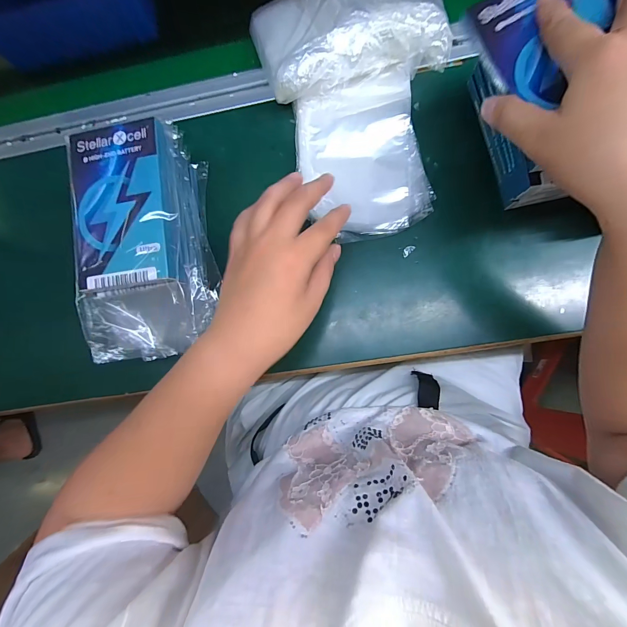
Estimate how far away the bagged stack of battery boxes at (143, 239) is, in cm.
29.2
